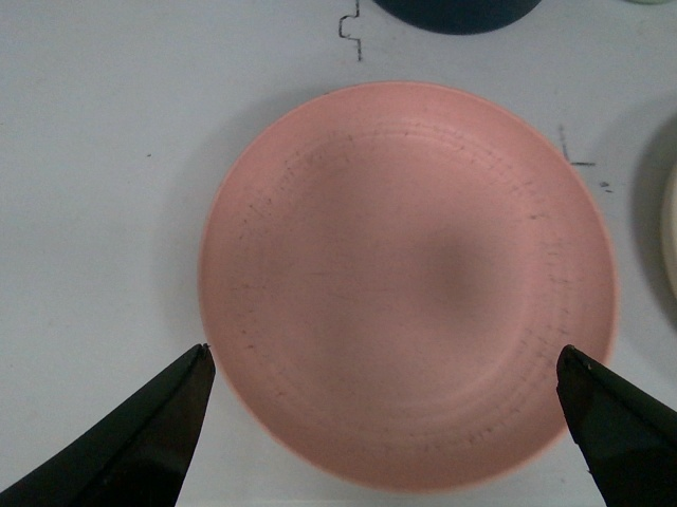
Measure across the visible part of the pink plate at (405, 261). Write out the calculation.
Physical size ≈ 22.4 cm
Edge pixels: (304, 457), (507, 112)
Apparent size = √((507 - 304)² + (457 - 112)²) = 400 px
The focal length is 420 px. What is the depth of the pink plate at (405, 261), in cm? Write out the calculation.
Depth = focal length × physical size / apparent size = 420 × 22.4 / 400 = 23.5 cm
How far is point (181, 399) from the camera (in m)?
0.083
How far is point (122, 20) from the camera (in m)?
0.291
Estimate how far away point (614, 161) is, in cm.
27.7
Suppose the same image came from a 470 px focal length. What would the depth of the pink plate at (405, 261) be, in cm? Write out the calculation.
Depth = focal length × physical size / apparent size = 470 × 22.4 / 400 = 26.3 cm
